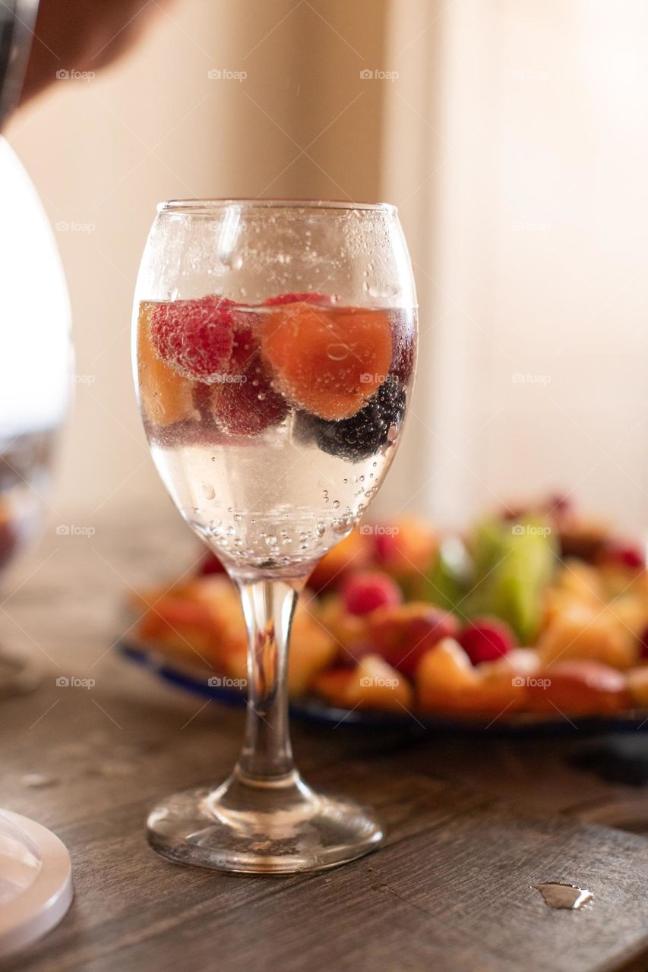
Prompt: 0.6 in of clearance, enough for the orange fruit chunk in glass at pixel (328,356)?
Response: no

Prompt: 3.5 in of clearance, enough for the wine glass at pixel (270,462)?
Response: yes

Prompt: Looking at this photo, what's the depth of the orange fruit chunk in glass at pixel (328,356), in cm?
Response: 45.9 cm

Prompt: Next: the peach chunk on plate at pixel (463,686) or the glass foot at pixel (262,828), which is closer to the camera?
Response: the glass foot

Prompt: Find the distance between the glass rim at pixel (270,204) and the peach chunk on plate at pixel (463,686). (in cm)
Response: 18.7 cm

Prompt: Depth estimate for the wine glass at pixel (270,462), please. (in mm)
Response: 464 mm

